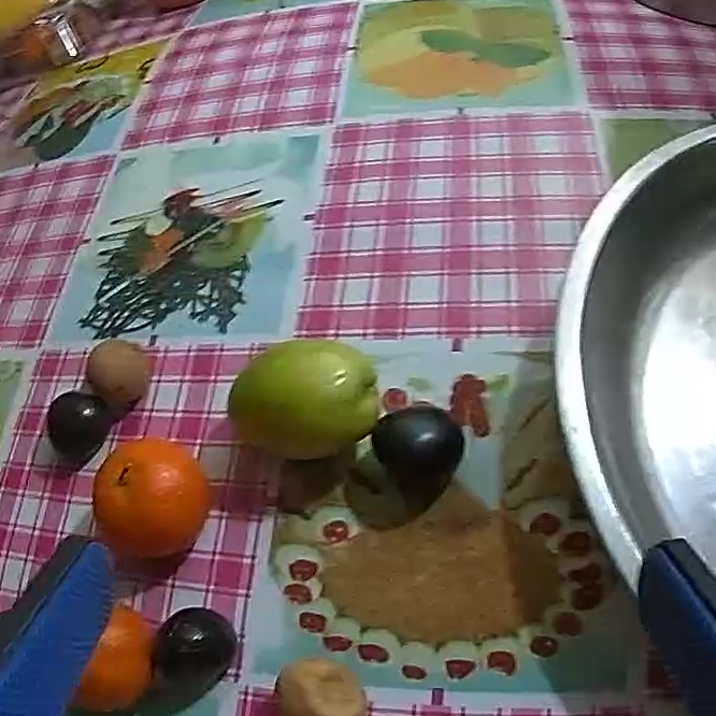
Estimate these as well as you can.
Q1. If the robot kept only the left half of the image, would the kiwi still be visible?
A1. Yes

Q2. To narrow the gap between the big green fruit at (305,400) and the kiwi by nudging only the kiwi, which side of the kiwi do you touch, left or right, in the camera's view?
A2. Left

